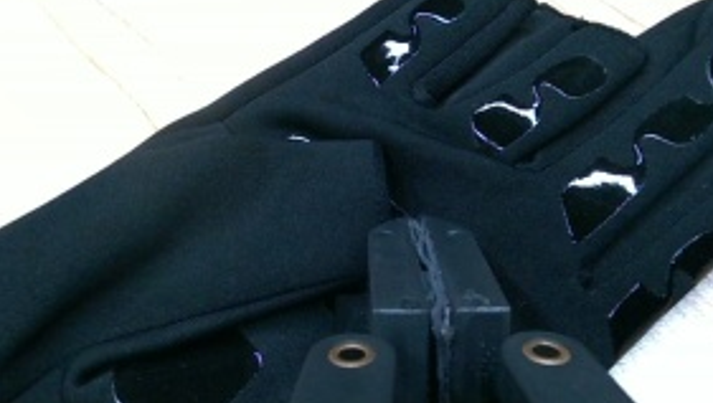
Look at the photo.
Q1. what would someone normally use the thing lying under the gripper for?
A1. it's worn on the hand to keep it warm or protected.

Q2. The glove at x=252, y=214 or the spot at pixel x=521, y=386: which one is farther away from the camera? Return JSON.
A2. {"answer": "glove at x=252, y=214"}

Q3. Please give distance of the glove at x=252, y=214 from the spot at pixel x=660, y=211. Give it in millimetres. Return JSON.
A3. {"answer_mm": 71}

Q4. Answer this for the image: the spot at pixel x=660, y=211 closer to the camera than the spot at pixel x=701, y=54? Return JSON.
A4. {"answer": true}

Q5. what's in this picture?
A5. a black fabric glove with shiny dark patches lies on a pale surface, with a dark gripper in front of it.

